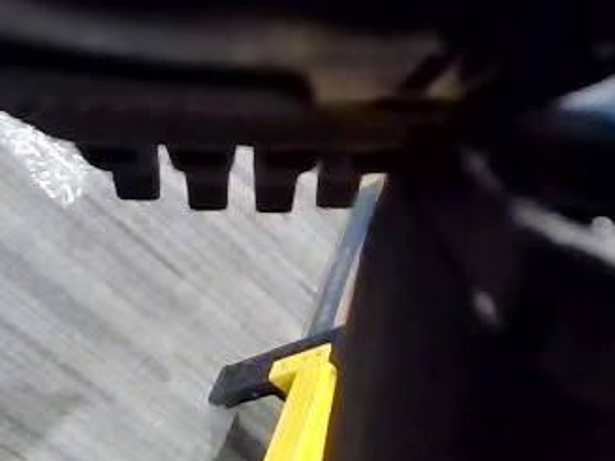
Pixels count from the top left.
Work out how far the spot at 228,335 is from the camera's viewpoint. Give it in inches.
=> 32
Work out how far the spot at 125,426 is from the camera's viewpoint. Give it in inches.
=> 26
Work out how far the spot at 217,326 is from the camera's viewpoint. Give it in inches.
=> 32
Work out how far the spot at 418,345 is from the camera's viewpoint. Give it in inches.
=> 2
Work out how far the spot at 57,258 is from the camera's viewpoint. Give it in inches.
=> 26
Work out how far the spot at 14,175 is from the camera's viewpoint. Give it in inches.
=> 26
